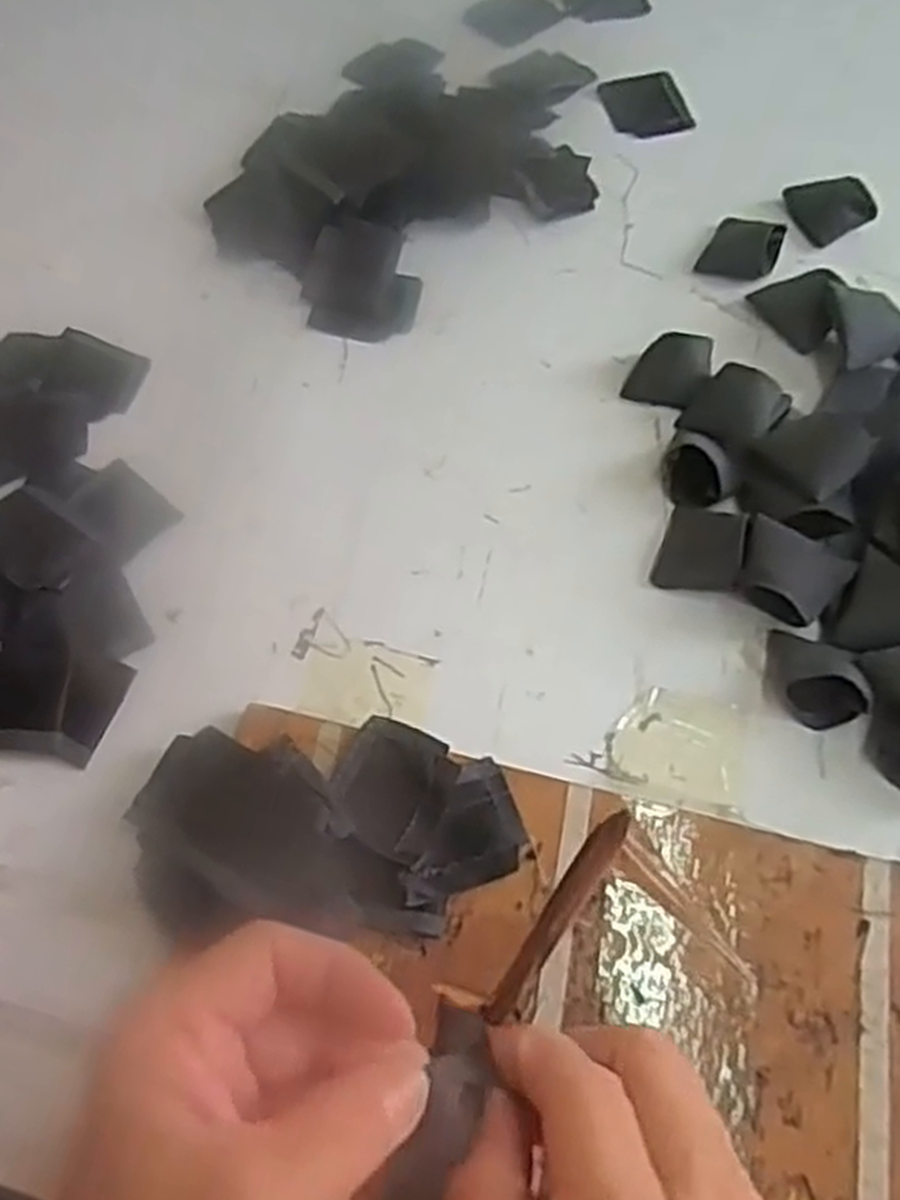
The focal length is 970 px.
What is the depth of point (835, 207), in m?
0.53
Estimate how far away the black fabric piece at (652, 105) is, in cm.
60.4
